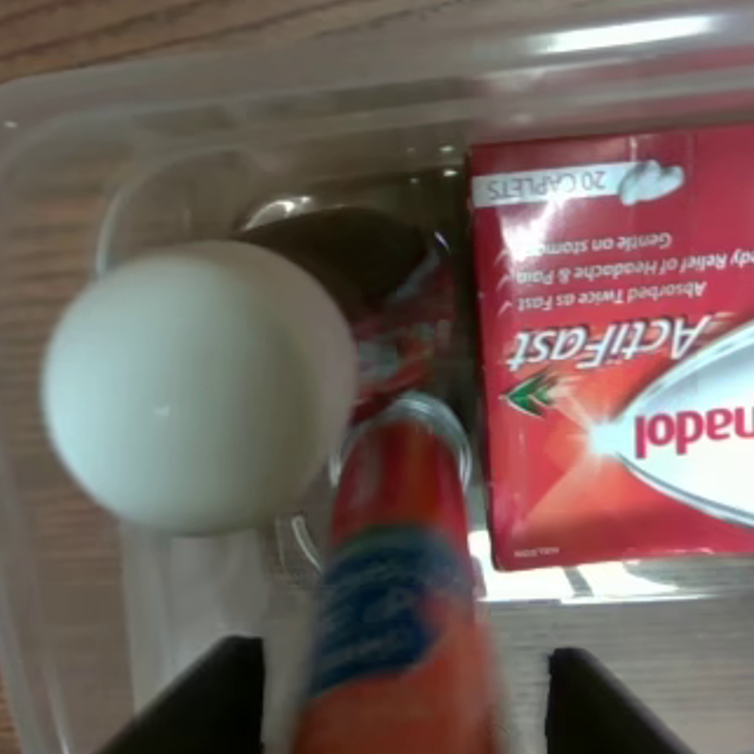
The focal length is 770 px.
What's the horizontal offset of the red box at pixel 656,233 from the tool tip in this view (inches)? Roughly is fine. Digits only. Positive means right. 2
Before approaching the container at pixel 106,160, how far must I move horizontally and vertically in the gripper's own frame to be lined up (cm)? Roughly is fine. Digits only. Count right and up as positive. [-7, 5]
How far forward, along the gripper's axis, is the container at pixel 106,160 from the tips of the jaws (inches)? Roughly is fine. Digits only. 5
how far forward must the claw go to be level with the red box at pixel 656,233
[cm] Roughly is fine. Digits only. 7
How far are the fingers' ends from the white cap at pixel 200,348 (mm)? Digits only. 50
